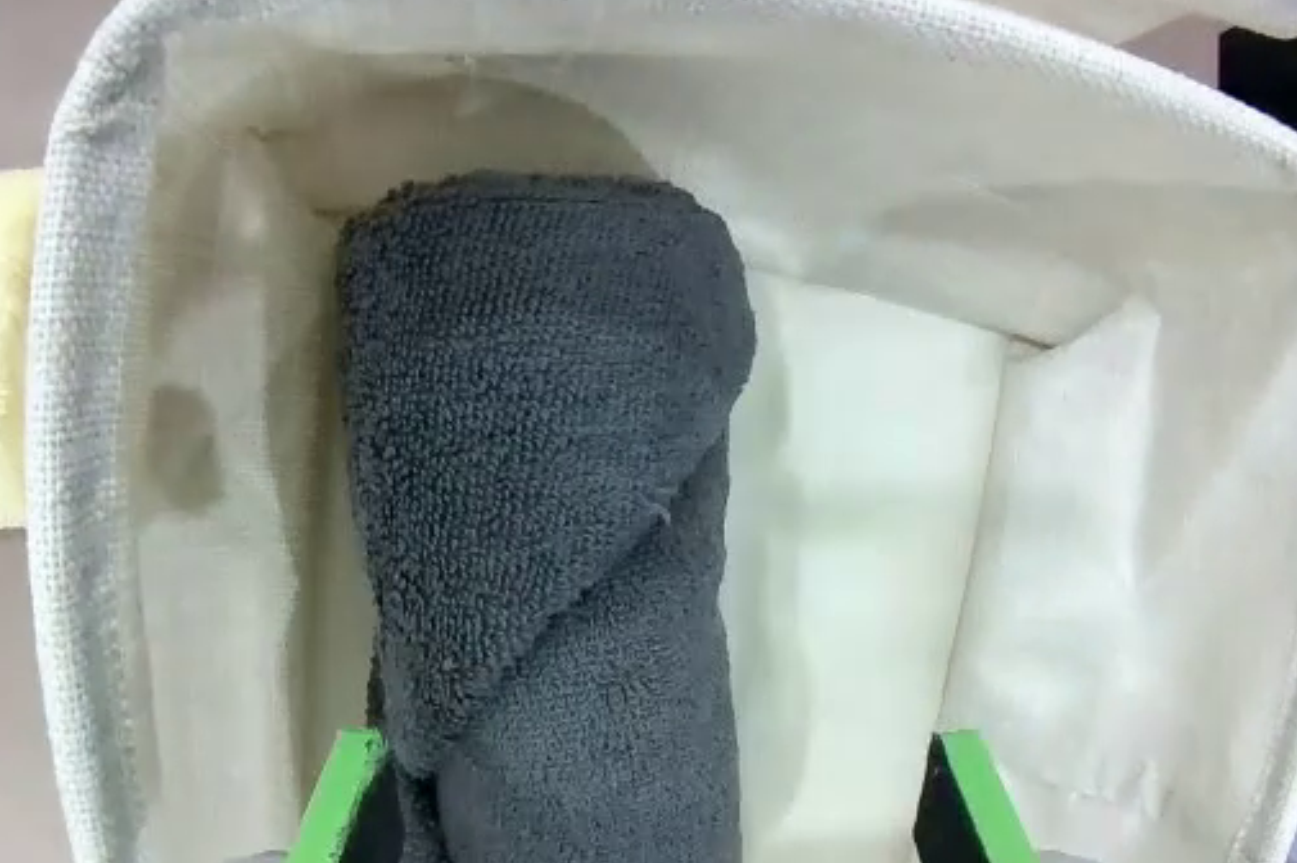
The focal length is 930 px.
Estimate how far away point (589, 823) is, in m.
0.17
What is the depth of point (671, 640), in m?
0.17
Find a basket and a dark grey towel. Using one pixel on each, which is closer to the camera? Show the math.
Basket: at (70, 412), depth: about 10.0 cm
Dark grey towel: at (556, 594), depth: about 16.3 cm
Depths: 10.0 < 16.3
Closer: basket
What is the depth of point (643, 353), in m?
0.16
